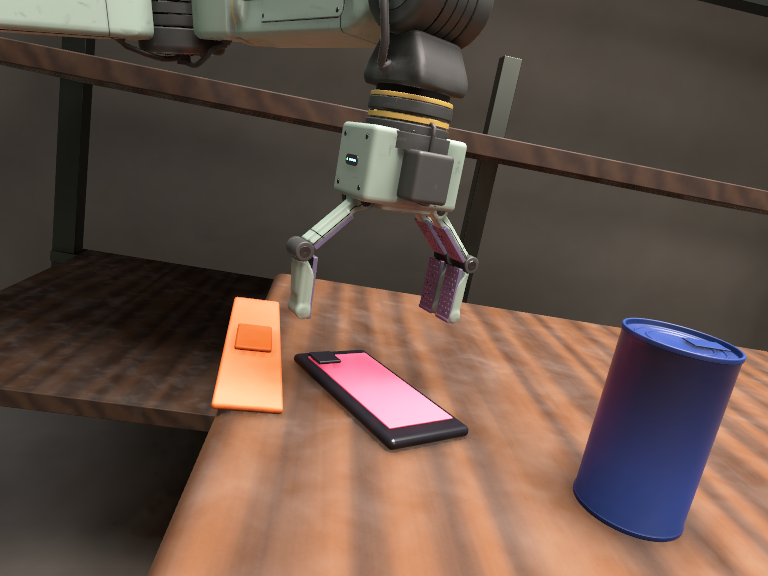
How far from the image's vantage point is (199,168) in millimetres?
1899

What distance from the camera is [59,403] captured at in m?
0.857

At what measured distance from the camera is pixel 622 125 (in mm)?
1978

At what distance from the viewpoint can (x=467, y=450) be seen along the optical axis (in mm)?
409

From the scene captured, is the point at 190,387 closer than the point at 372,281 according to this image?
Yes

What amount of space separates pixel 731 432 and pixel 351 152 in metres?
0.441

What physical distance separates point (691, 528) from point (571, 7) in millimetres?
1891

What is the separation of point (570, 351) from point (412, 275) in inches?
53.90

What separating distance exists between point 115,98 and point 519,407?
70.54 inches

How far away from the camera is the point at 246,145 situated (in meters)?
1.892

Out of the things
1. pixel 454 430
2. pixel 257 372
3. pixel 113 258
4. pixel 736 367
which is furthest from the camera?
pixel 113 258

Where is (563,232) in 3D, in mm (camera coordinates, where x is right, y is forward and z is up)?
(649, 2059, 201)

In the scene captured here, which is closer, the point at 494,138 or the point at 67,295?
the point at 494,138

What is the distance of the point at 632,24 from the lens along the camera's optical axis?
74.59 inches

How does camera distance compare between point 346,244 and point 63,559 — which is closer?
point 63,559

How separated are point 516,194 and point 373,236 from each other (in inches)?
20.72

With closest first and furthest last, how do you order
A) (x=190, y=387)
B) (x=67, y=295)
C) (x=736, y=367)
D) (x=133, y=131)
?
(x=736, y=367), (x=190, y=387), (x=67, y=295), (x=133, y=131)

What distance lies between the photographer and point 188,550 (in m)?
0.267

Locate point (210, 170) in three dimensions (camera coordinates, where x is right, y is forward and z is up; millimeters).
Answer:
(-580, 1903, 393)

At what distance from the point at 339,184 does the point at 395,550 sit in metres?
0.259

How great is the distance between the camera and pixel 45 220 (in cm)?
190.1

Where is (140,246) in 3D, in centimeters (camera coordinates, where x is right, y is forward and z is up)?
(-83.3, 194.8, 14.2)

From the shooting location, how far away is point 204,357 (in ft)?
3.559
